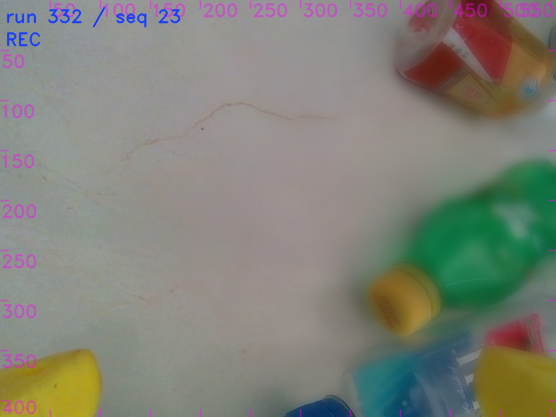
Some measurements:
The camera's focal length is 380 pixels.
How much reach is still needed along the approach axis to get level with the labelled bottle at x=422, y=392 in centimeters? 3.4
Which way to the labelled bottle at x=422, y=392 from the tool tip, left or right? right
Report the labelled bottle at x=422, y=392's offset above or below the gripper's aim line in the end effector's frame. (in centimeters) 4.8 down
